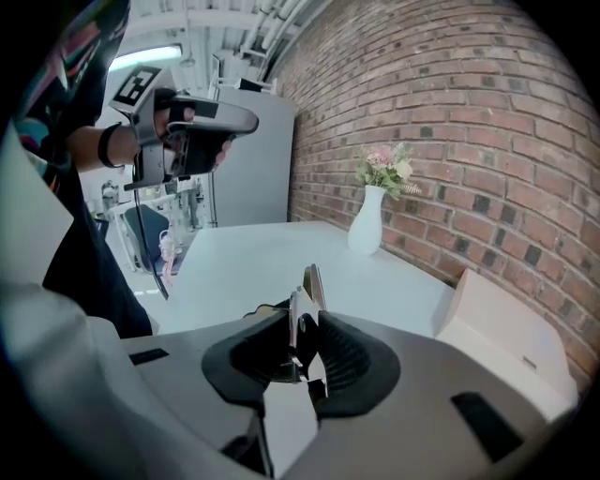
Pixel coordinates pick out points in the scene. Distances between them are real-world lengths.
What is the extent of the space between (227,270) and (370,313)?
31.0 cm

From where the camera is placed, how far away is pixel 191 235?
2209 millimetres

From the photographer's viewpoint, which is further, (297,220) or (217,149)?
(297,220)

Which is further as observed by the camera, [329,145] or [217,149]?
[329,145]

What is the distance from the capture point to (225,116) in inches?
4.87

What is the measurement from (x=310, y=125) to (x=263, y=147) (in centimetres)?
33.7

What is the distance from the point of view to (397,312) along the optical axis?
0.720ft

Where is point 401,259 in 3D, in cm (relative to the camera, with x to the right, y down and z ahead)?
(34.3, 6.5, 42.7)

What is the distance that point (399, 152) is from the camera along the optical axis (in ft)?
0.92

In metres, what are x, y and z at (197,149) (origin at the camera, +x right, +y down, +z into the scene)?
(-0.151, -0.131, 0.156)

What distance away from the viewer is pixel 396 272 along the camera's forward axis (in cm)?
34.4

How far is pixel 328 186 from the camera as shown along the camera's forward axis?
720 millimetres

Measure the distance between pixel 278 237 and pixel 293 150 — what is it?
33.37 inches

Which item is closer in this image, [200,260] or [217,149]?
[217,149]

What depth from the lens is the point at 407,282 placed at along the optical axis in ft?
0.99

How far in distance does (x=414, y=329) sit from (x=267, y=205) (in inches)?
38.86

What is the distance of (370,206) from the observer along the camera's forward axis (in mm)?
378
